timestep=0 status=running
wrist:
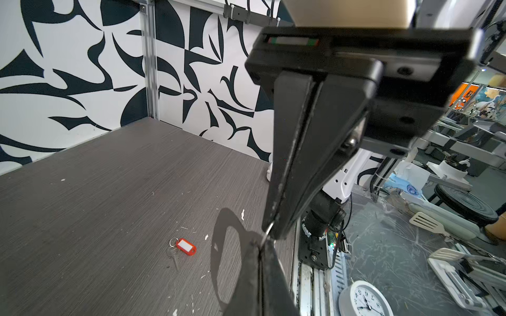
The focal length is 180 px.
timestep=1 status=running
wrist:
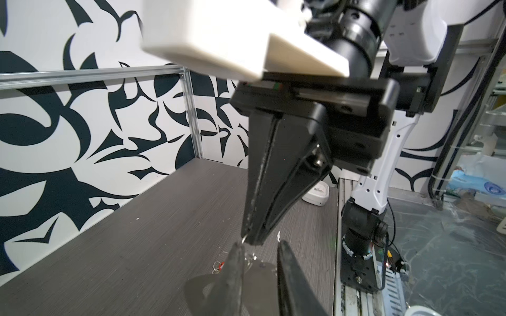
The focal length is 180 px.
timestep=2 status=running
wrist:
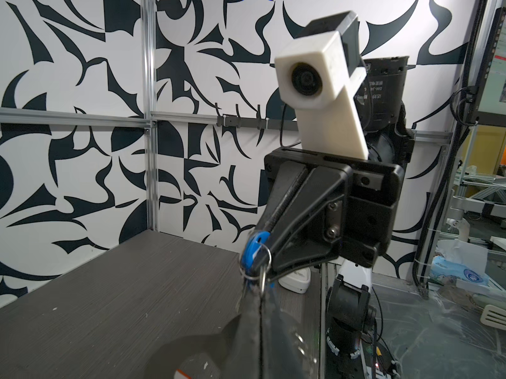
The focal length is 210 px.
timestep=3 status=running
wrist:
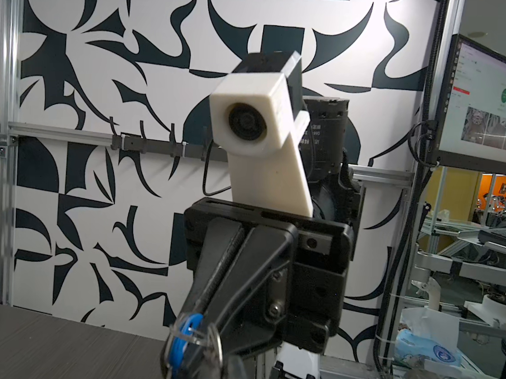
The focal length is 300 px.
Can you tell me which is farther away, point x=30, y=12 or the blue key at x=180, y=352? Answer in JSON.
{"result": "point x=30, y=12"}

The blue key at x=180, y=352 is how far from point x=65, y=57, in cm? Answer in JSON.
{"result_cm": 86.8}

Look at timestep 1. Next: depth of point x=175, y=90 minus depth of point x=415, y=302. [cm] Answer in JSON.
{"result_cm": 47.1}

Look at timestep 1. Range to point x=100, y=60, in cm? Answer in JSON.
{"result_cm": 55.0}

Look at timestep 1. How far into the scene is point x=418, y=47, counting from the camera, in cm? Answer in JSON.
{"result_cm": 22.0}

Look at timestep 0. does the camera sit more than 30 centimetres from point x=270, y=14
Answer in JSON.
{"result": true}

